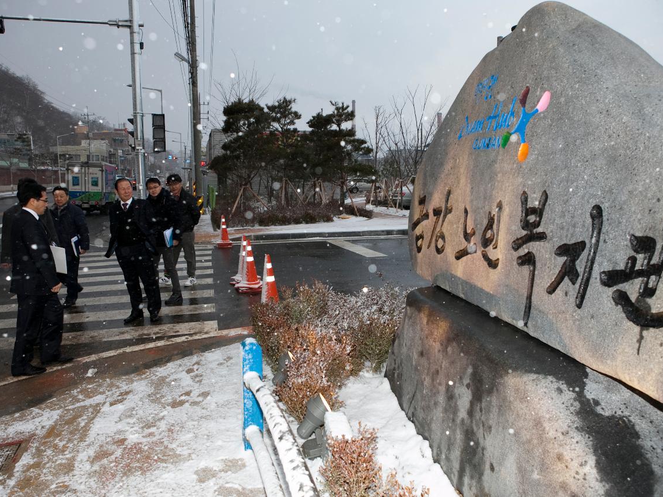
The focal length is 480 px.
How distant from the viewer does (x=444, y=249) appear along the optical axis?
11.7 ft

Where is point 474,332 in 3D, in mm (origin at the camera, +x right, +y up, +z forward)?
(842, -495, 2838)

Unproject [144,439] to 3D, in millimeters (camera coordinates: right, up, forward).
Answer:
(-1361, -1392, 3557)

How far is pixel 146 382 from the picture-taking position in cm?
457

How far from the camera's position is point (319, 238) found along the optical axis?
607 inches

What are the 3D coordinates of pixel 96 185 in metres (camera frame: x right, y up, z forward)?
(-13.40, 3.59, 27.95)

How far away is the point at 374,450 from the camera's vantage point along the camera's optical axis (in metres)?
2.77

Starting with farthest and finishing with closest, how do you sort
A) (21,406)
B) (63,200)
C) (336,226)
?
(336,226)
(63,200)
(21,406)

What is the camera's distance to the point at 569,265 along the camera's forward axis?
7.35 feet

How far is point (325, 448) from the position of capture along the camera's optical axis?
3.01 metres

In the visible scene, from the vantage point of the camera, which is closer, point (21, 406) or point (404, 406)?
point (404, 406)

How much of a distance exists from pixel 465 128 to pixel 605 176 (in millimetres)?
1507

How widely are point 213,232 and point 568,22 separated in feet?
47.9

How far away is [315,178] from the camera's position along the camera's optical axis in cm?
2419

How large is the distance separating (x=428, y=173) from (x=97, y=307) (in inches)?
230

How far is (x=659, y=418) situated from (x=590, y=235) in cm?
82

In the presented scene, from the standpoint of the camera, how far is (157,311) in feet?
21.9

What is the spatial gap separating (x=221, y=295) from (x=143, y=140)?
8.05 metres

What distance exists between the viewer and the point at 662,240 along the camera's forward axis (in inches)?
70.8

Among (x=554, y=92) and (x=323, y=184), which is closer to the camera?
(x=554, y=92)

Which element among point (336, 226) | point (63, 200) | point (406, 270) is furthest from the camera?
point (336, 226)

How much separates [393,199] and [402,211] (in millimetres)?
5964

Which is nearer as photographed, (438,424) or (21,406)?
(438,424)
